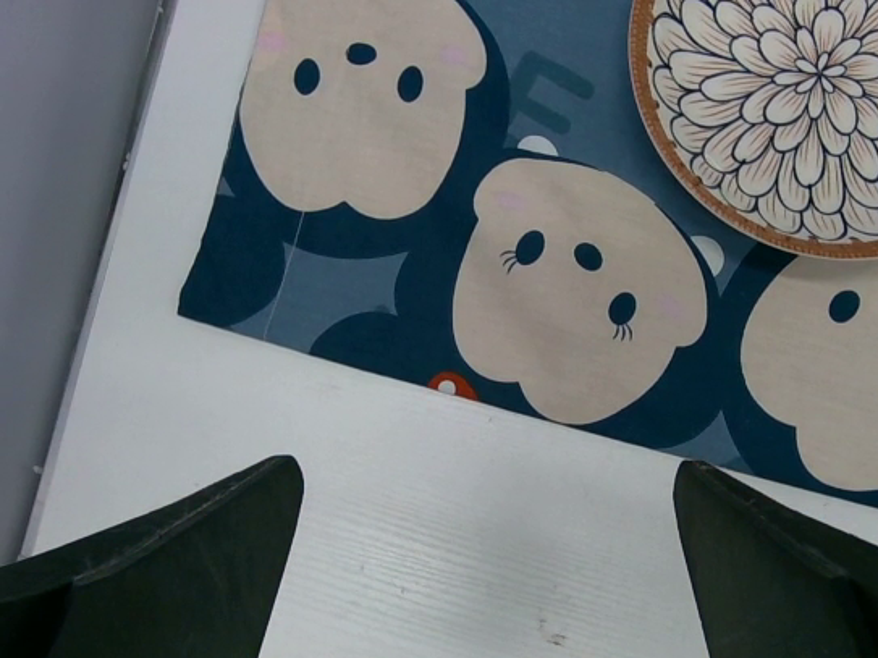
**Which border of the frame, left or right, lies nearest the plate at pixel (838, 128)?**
right

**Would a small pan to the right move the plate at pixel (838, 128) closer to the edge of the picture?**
no

